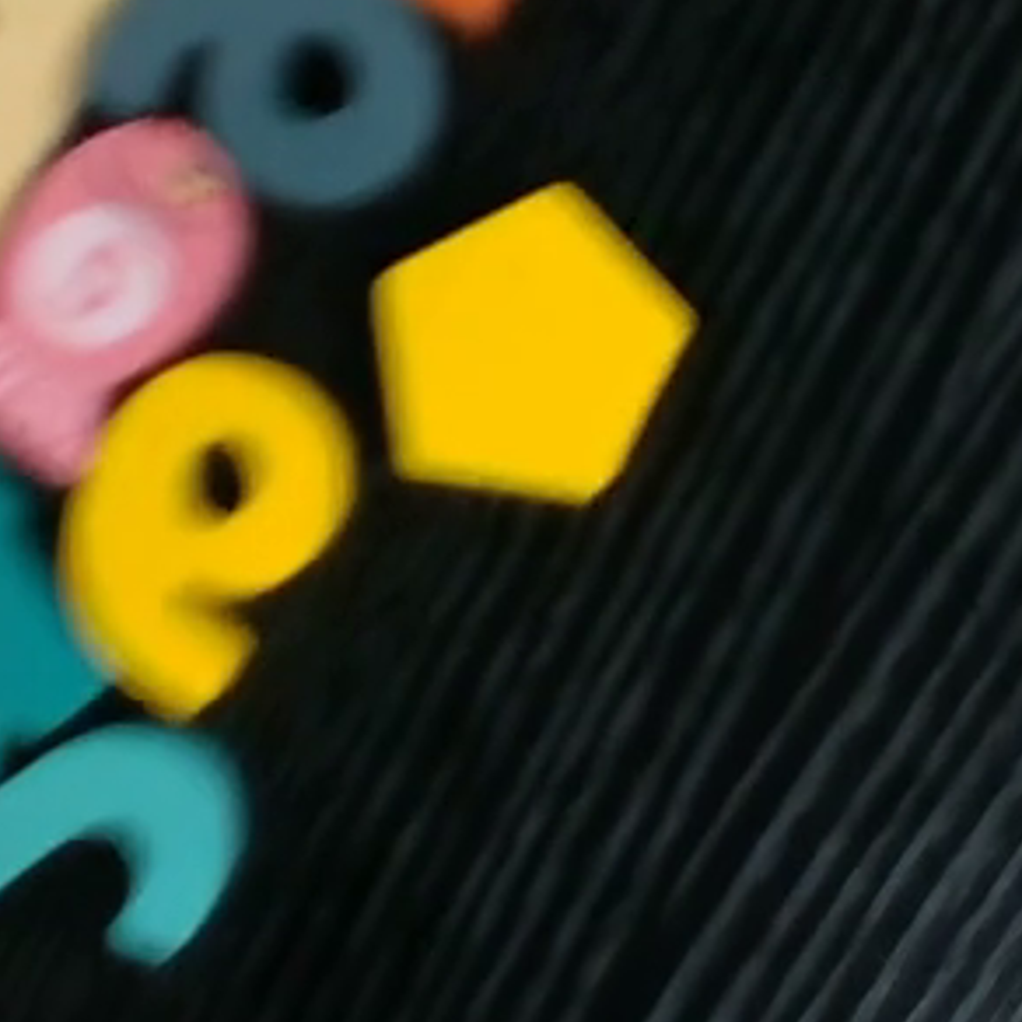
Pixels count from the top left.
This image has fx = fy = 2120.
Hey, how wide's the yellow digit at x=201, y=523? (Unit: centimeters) 2.7 cm
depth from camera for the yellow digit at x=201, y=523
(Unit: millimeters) 250 mm
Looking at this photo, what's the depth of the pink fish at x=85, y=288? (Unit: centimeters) 24.6 cm
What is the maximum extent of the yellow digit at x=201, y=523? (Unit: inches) 1.6 in
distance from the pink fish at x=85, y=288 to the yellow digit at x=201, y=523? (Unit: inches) 1.2 in
